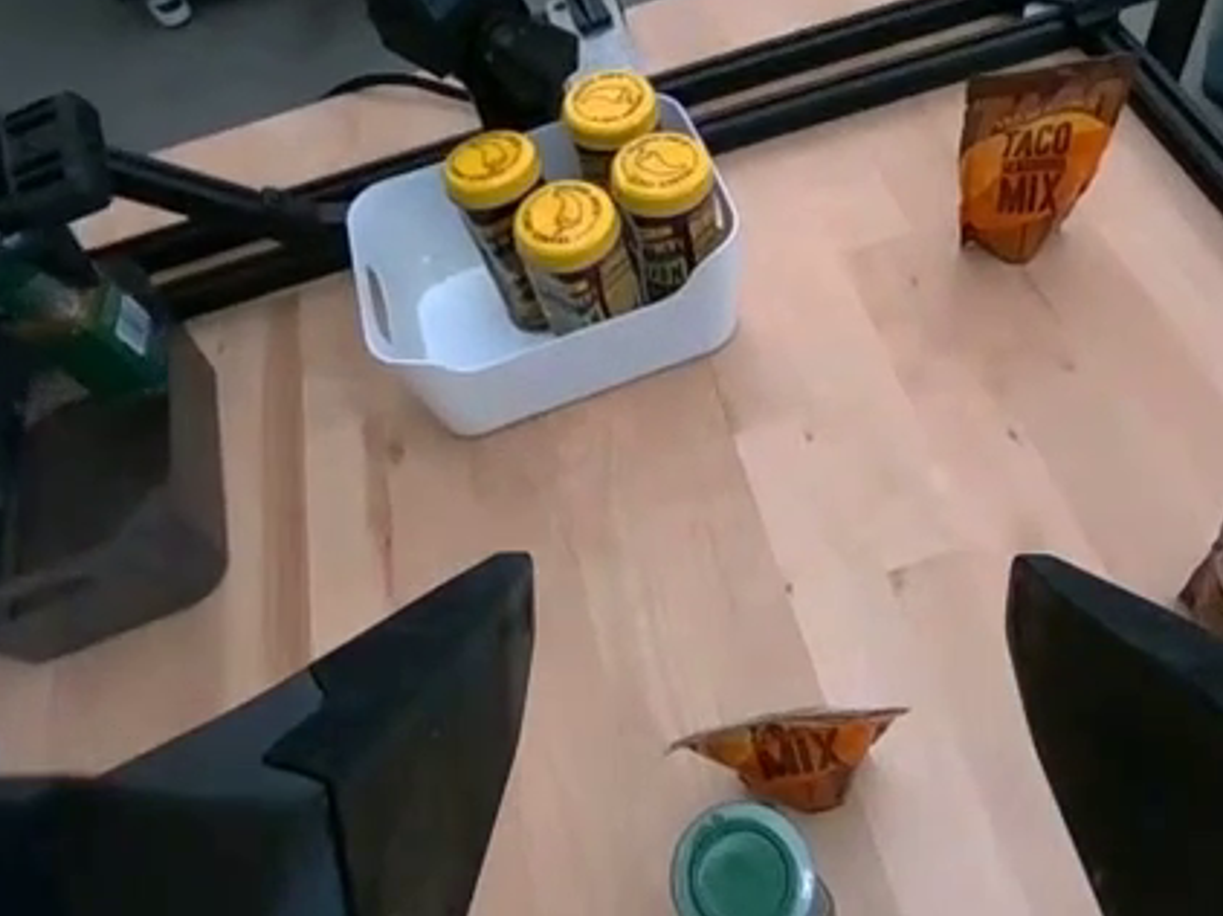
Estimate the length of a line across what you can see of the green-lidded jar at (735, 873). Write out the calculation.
Actual size ≈ 4.3 cm
Endpoints: (673, 873), (815, 873)
Size in pixels = 815 - 673 = 142 px
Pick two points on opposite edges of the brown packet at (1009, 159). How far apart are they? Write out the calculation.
Actual size ≈ 7.2 cm
Endpoints: (960, 159), (1099, 159)
Size in pixels = 1099 - 960 = 139 px
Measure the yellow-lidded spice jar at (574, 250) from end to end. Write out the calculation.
Actual size ≈ 6.9 cm
Endpoints: (552, 184), (597, 319)
Size in pixels = sqrt((597 - 552)^2 + (319 - 184)^2) = 142 px
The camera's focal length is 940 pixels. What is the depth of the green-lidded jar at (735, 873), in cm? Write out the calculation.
Distance = focal length * actual size / size in pixels = 940 * 4.3 / 142 = 28.5 cm
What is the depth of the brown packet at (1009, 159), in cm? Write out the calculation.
Distance = focal length * actual size / size in pixels = 940 * 7.2 / 139 = 48.7 cm
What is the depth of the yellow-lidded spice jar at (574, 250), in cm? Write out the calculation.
Distance = focal length * actual size / size in pixels = 940 * 6.9 / 142 = 45.7 cm
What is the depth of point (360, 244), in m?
0.51
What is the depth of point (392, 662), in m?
0.07
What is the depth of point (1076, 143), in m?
0.47
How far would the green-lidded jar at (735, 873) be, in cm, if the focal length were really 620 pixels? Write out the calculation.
Distance = focal length * actual size / size in pixels = 620 * 4.3 / 142 = 18.8 cm
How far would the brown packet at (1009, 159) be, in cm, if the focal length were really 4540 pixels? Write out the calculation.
Distance = focal length * actual size / size in pixels = 4540 * 7.2 / 139 = 235.2 cm
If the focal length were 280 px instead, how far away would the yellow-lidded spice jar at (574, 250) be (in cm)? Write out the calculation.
Distance = focal length * actual size / size in pixels = 280 * 6.9 / 142 = 13.6 cm
